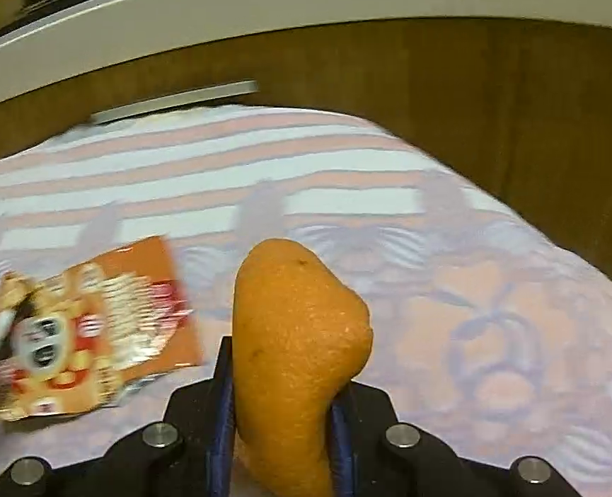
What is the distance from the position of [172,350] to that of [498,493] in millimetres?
142

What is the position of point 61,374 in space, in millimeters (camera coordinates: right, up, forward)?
(-107, -56, 165)

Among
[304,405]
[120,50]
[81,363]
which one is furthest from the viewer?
[120,50]

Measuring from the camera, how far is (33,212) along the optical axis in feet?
0.86

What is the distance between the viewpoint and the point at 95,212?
0.25 m

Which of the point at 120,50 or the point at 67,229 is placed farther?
the point at 120,50

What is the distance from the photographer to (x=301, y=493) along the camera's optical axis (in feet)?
0.32

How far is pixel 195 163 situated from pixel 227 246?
0.08 meters

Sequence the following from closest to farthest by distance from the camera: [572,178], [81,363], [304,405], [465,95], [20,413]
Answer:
[304,405] → [20,413] → [81,363] → [465,95] → [572,178]

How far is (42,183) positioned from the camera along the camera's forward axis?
28.7 centimetres

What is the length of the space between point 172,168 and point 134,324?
0.13m

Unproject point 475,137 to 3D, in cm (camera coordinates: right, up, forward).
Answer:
(15.6, 10.1, 37.0)

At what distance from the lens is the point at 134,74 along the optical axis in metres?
0.32

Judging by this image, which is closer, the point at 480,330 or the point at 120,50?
the point at 480,330

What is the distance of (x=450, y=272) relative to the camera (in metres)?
0.19

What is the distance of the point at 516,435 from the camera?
0.14 m

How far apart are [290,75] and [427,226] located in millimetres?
187

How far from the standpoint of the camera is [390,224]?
8.39 inches

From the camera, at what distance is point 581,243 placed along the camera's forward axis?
1.522ft

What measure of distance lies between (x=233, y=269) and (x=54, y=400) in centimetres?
10.3

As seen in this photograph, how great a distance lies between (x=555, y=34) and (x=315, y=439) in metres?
0.36

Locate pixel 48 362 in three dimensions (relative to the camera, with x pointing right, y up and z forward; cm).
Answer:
(-11.6, -5.2, 16.9)

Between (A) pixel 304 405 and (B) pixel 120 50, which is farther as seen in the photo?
(B) pixel 120 50
